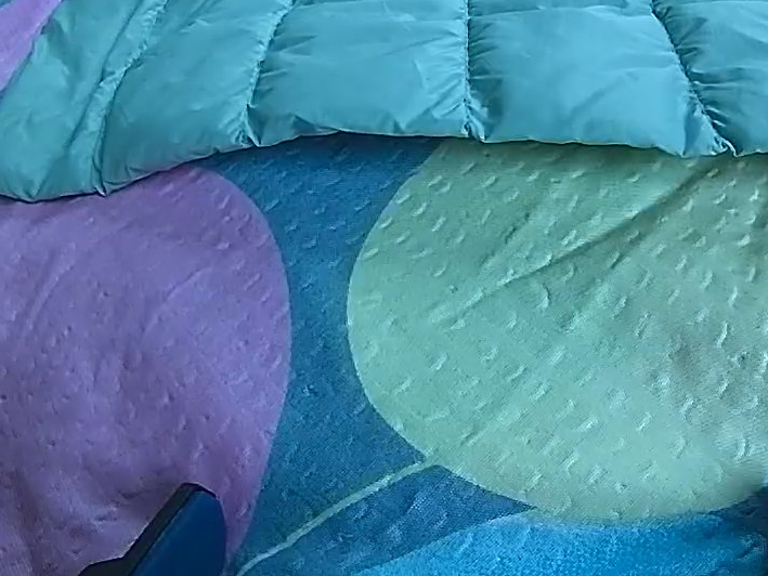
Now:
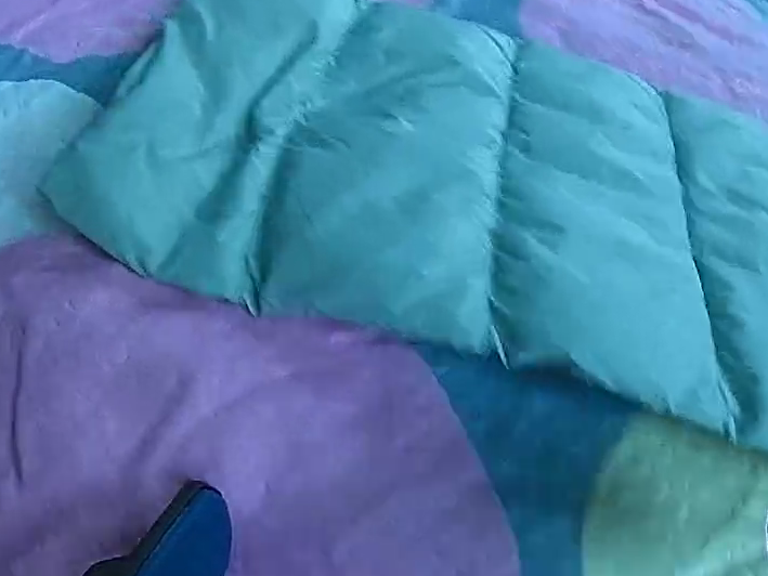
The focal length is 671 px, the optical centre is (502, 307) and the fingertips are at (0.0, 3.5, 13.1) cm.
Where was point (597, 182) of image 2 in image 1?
out of view
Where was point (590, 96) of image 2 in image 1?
out of view
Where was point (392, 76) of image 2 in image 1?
out of view
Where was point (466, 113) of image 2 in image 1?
out of view
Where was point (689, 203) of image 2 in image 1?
out of view
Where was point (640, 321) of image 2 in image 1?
[376, 74]
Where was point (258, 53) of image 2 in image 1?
[103, 28]
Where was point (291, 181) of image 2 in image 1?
[117, 96]
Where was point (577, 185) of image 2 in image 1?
[348, 6]
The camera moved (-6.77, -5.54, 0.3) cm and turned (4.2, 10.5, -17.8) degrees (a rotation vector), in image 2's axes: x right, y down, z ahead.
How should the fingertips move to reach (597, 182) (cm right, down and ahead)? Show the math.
Match in image 1: out of view, so can't triangulate
Depth by eye ≈ 17.2 cm
Right of the camera = (x − centre x) × depth / focal length = (597 − 502) × 17.2 / 671 = 2.4 cm
Down from the camera = (y − centre y) × depth / focal length = (182 − 307) × 17.2 / 671 = -3.2 cm
Offset = (right, down, depth) − fingertips = (2.4, -3.2, 17.2) − (0.0, 3.5, 13.1) = (2.4, -6.7, 4.1) cm
Would the fingertips close on that exact spot? no
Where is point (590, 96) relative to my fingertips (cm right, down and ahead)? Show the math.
Match in image 1: out of view, so can't triangulate
Depth by eye ≈ 20.2 cm
Right of the camera ≈ 2.8 cm
Down from the camera ≈ -6.6 cm
Offset = (right, down, depth) − fingertips = (2.8, -6.6, 20.2) − (0.0, 3.5, 13.1) = (2.8, -10.1, 7.1) cm
Would the fingertips close on that exact spot? no
